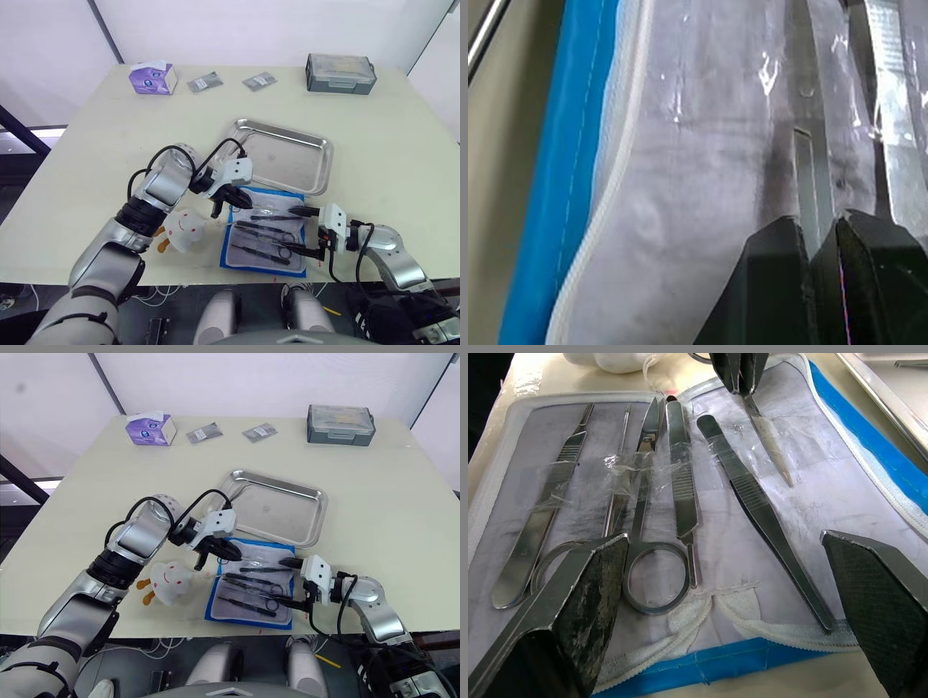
please estimate depth for the slim scalpel-like blade seen at (807, 122)
1) 62 millimetres 2) 125 millimetres
-> 2
Could you tell me how far apart the slim scalpel-like blade seen at (807, 122) and the spot at (696, 15) really are?
1) 137 millimetres 2) 37 millimetres 3) 71 millimetres 4) 266 millimetres
-> 2
Give me the depth of the spot at (811, 193).
1) 227 millimetres 2) 904 millimetres 3) 453 millimetres 4) 114 millimetres
-> 4
Depth of the spot at (644, 32) from the viewer?
1) 130 millimetres 2) 271 millimetres 3) 30 millimetres 4) 62 millimetres
-> 1
